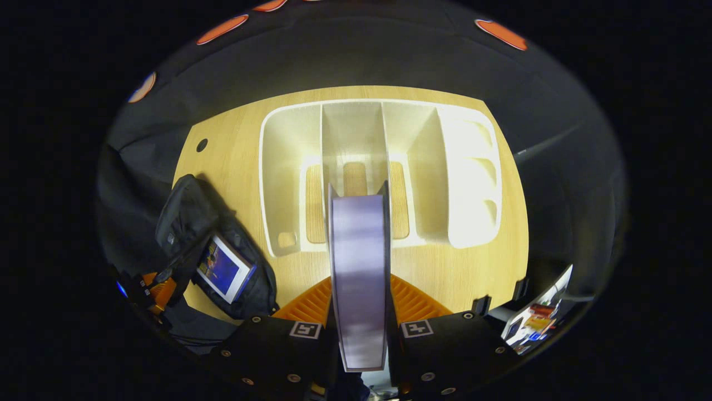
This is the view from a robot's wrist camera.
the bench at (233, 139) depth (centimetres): 39.9
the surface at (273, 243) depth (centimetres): 23.0
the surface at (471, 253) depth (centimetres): 32.7
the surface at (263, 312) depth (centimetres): 29.7
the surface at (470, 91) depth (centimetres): 36.1
